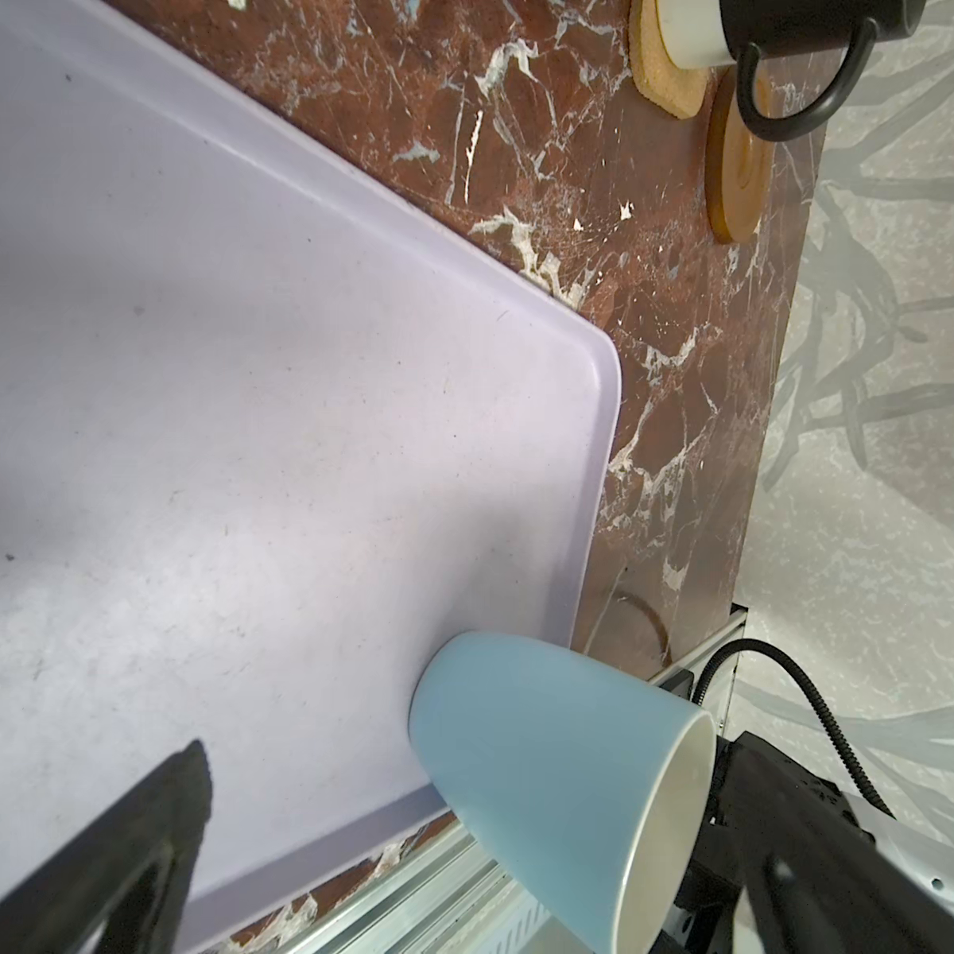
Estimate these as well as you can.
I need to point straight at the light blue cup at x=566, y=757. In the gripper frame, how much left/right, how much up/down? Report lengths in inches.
right by 1.4 inches, then down by 2.9 inches
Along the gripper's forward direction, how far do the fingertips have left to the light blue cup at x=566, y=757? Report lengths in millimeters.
61 millimeters
